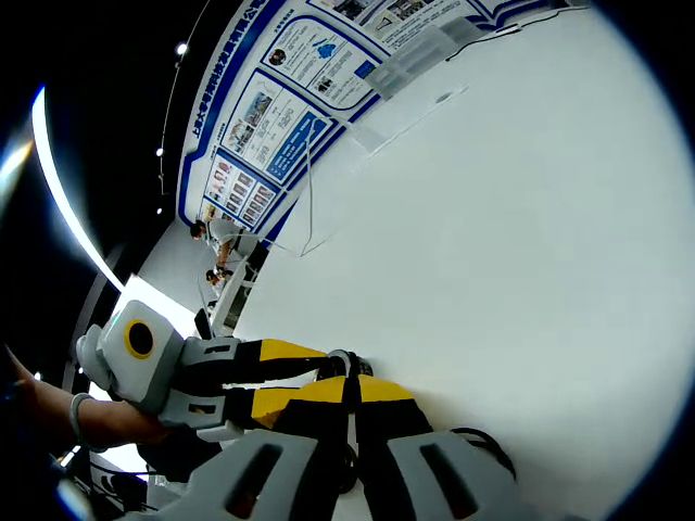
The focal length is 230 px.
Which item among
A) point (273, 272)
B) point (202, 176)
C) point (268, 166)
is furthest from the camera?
point (202, 176)

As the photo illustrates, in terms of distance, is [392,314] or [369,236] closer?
[392,314]

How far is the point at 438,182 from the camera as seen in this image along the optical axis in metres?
0.193

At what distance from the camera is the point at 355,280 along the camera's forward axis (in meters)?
0.217

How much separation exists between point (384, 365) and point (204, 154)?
3.404 meters

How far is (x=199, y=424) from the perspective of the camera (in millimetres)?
93

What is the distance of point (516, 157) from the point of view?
125mm

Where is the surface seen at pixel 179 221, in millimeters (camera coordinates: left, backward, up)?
(3496, -3652, 949)

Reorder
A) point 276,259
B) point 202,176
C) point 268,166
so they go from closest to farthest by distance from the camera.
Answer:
point 276,259 < point 268,166 < point 202,176

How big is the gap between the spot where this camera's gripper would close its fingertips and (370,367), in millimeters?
15

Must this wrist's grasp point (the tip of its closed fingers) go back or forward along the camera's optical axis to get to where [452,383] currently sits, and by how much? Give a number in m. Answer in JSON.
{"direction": "back", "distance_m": 0.032}

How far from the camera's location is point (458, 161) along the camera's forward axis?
0.601 ft

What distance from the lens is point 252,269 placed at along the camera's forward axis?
7.034ft

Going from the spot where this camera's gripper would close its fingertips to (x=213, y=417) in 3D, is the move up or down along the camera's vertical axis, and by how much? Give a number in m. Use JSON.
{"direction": "down", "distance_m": 0.029}

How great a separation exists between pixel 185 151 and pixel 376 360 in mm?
3689

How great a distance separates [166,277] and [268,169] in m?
2.961

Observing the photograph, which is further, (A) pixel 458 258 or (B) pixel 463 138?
(B) pixel 463 138

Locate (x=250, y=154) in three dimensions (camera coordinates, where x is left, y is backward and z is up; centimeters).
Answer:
(121.7, -232.6, 136.9)

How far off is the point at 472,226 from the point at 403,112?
0.471 m

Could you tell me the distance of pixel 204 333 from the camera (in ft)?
1.184

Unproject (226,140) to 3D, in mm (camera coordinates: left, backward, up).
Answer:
(1521, -2173, 1556)

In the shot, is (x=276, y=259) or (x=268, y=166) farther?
(x=268, y=166)

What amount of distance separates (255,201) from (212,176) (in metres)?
0.797

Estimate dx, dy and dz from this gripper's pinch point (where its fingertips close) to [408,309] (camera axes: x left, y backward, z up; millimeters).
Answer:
(-33, -19, 35)

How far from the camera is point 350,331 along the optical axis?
0.591 ft

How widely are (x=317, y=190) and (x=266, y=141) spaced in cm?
209.5

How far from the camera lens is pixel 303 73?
1486mm
